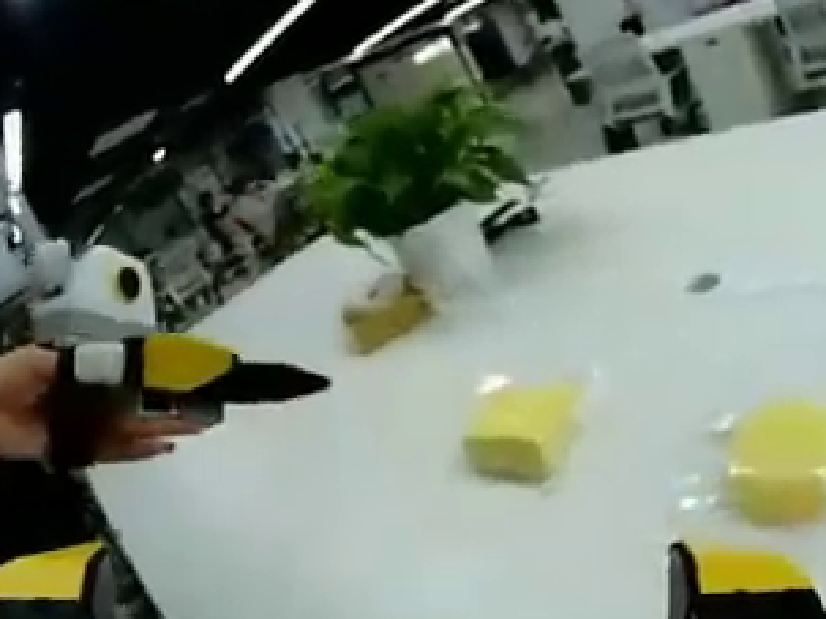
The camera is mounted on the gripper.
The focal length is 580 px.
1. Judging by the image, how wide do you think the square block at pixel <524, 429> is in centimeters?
roughly 9.5 centimetres
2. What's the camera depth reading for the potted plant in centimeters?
roughly 82.4 centimetres
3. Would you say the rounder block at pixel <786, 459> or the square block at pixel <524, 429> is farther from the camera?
the square block
